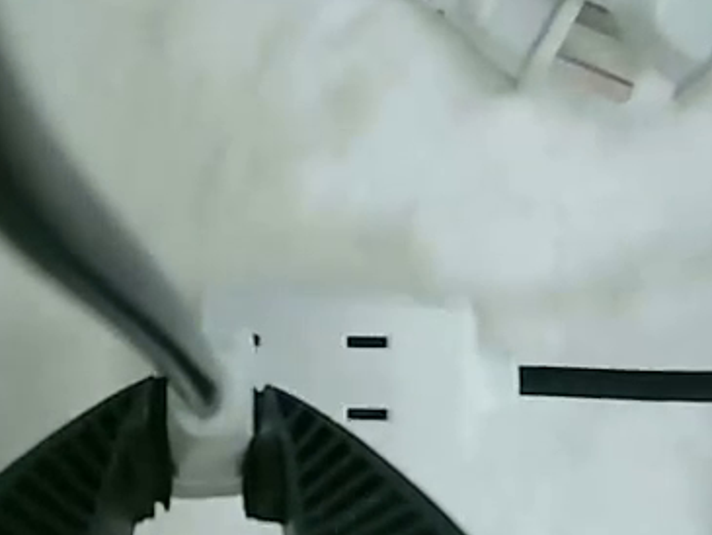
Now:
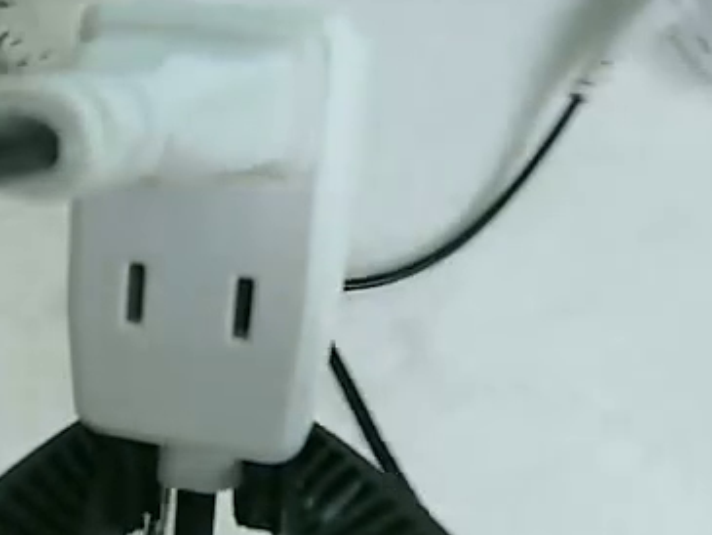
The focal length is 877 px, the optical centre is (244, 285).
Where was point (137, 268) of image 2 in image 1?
moved
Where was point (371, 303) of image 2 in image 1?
out of view
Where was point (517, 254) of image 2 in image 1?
out of view
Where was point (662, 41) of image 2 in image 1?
out of view
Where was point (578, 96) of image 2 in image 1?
out of view
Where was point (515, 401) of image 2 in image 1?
out of view
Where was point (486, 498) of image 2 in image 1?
out of view
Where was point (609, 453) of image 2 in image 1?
out of view
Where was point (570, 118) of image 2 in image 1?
out of view
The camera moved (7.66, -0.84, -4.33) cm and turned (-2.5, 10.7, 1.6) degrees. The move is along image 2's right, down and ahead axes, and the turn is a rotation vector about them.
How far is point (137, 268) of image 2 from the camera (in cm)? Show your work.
In image 1: it moved, so can't triangulate
Depth ≈ 10.5 cm
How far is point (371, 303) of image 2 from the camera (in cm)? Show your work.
In image 1: out of view, so can't triangulate
Depth ≈ 24.1 cm
